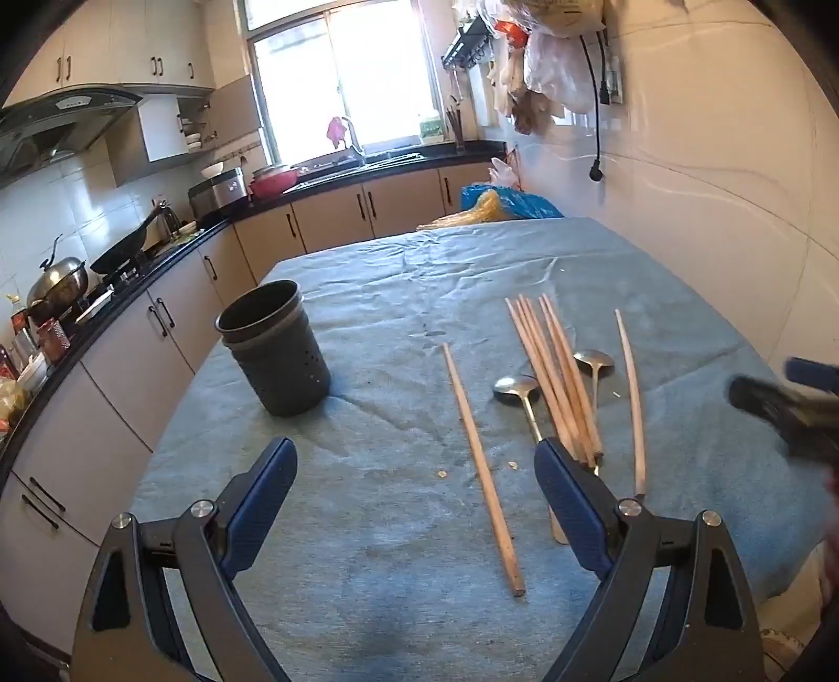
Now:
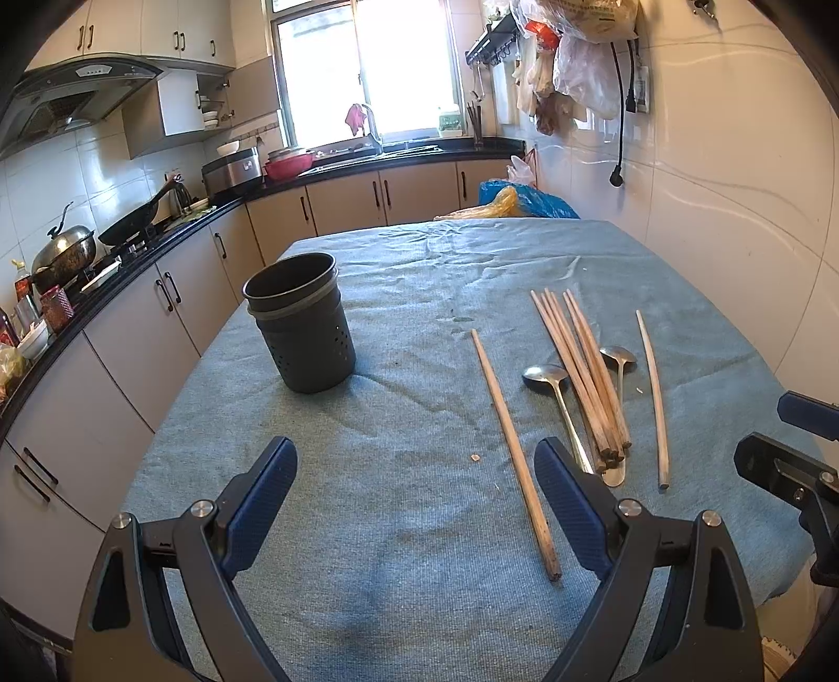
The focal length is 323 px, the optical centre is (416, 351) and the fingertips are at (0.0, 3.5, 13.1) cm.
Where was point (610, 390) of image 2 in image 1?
[582, 397]
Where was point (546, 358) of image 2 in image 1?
[517, 368]
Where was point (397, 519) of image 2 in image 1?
[366, 536]
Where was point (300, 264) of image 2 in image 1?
[268, 293]
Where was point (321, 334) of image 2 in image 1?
[292, 360]
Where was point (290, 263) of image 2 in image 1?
[259, 293]
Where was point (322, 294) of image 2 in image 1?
[288, 322]
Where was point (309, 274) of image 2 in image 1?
[276, 303]
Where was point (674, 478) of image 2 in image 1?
[652, 485]
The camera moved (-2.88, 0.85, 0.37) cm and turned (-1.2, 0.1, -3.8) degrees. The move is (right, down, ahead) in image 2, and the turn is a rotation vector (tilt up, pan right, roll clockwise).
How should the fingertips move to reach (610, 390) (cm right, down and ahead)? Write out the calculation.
In image 1: (582, 397)
Lens distortion: too large to triangulate
Depth ≈ 22.5 cm
Right of the camera ≈ 15.6 cm
Down from the camera ≈ 3.1 cm
From the fingertips = (right, down, depth) - fingertips = (15.6, 3.1, 22.5) - (0.0, 3.5, 13.1) = (15.6, -0.4, 9.4) cm
Between the fingers? no
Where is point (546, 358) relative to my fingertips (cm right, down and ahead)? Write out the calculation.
In image 1: (517, 368)
Lens distortion: too large to triangulate
Depth ≈ 27.9 cm
Right of the camera ≈ 11.9 cm
Down from the camera ≈ 0.6 cm
From the fingertips = (right, down, depth) - fingertips = (11.9, 0.6, 27.9) - (0.0, 3.5, 13.1) = (11.9, -2.9, 14.8) cm
Between the fingers? no
